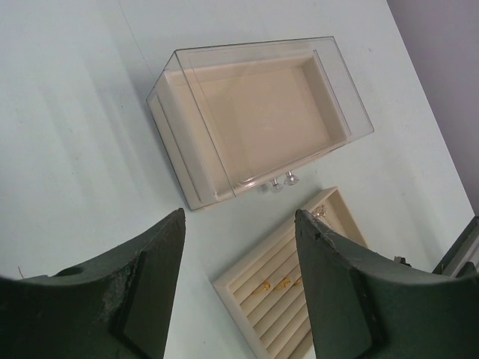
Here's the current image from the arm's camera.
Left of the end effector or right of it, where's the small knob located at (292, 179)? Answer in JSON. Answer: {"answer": "right"}
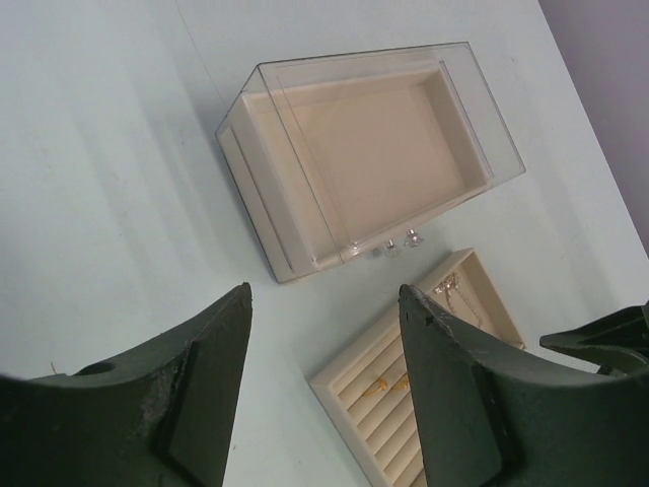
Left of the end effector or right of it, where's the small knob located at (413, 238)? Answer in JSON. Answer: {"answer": "right"}
